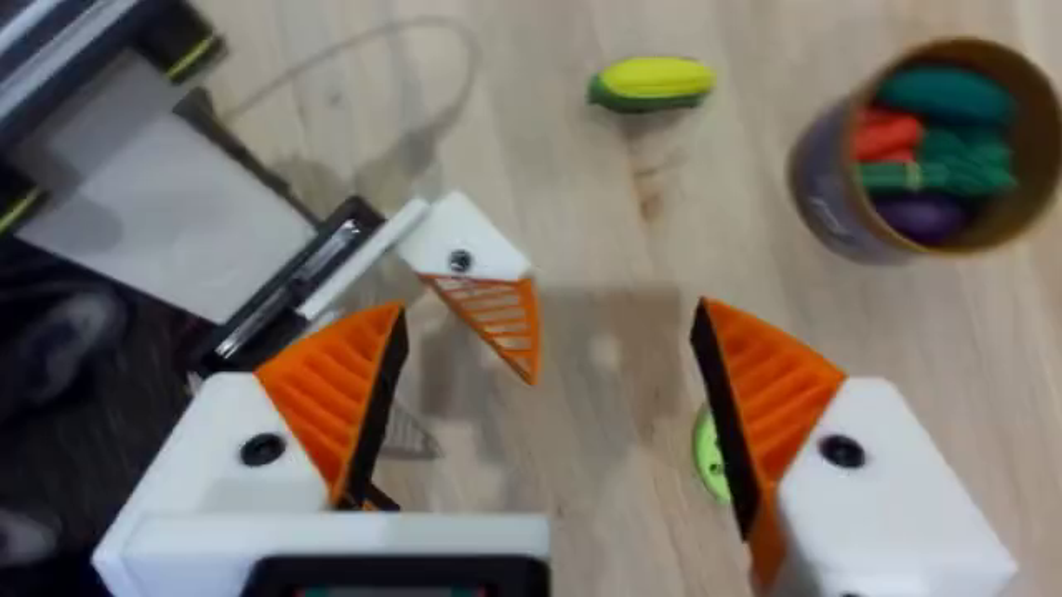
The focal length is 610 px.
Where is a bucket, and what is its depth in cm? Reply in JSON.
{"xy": [835, 206], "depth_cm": 40.3}
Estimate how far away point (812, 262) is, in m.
0.470
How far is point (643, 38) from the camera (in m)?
0.460
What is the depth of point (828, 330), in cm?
47.2
